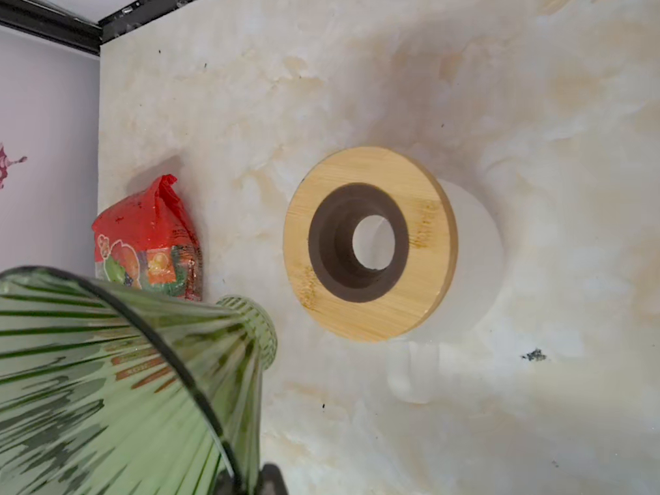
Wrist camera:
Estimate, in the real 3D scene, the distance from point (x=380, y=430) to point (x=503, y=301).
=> 0.130 meters
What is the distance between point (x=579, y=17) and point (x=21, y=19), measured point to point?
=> 0.605 meters
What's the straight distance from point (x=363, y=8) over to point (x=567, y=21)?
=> 0.139 meters
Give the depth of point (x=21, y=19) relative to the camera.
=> 0.504 meters
